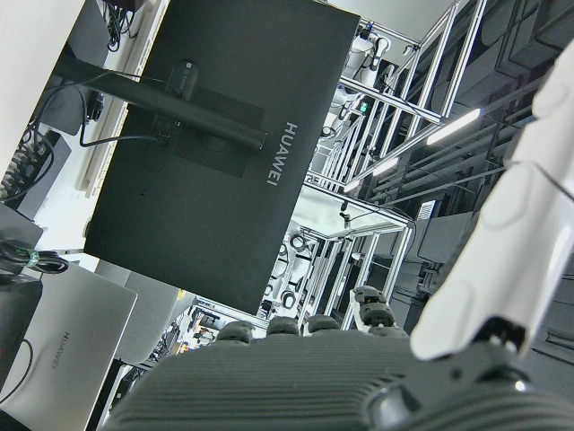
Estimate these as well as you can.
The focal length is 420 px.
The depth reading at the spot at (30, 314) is 70.9 cm.
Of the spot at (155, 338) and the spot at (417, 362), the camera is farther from the spot at (155, 338).
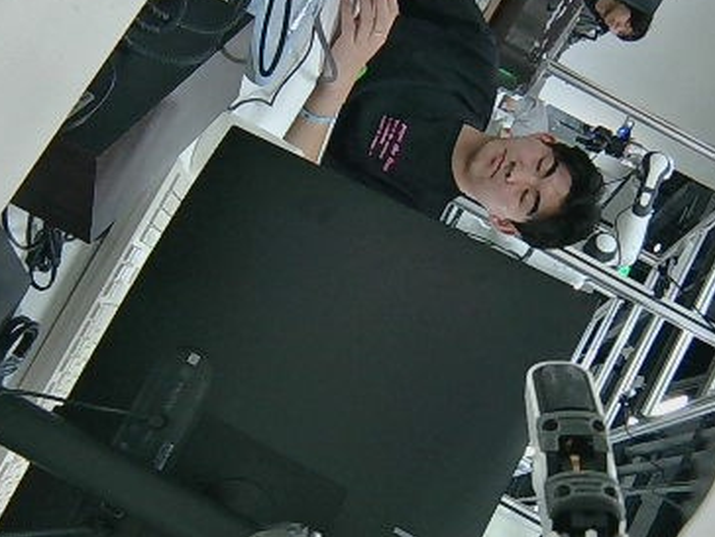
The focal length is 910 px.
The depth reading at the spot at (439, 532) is 61.9 cm.
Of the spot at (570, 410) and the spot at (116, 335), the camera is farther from the spot at (116, 335).
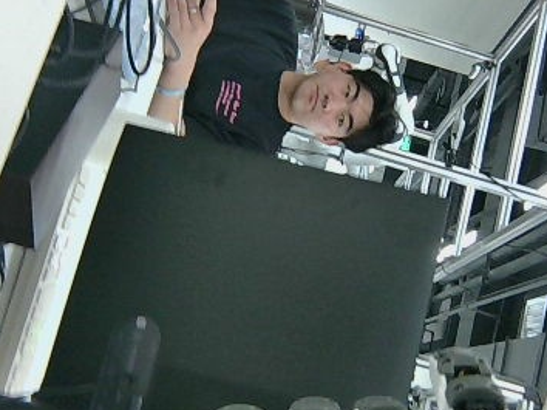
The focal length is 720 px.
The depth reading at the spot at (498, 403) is 15.7 cm.
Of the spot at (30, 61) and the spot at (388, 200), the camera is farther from the spot at (388, 200).
